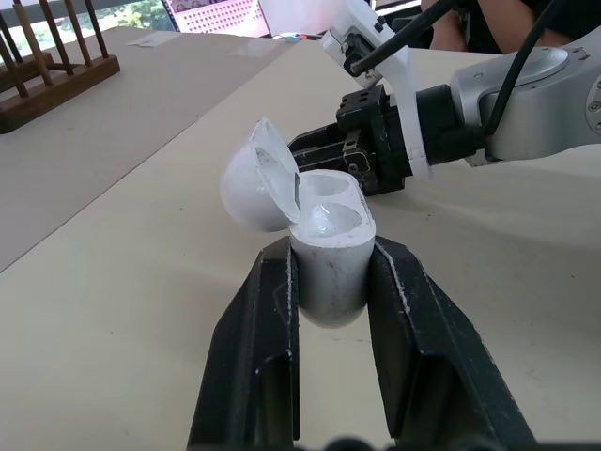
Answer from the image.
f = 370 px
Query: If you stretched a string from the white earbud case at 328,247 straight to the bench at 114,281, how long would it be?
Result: Roughly 16.0 cm.
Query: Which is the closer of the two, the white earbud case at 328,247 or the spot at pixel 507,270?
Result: The white earbud case at 328,247.
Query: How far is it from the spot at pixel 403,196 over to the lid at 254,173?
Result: Roughly 18.7 cm.
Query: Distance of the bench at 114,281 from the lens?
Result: Roughly 19.6 cm.
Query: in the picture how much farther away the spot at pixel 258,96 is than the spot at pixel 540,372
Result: Roughly 25.3 cm.
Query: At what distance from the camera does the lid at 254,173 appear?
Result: Roughly 8.2 cm.
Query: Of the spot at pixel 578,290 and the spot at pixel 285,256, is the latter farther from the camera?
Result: Nope.
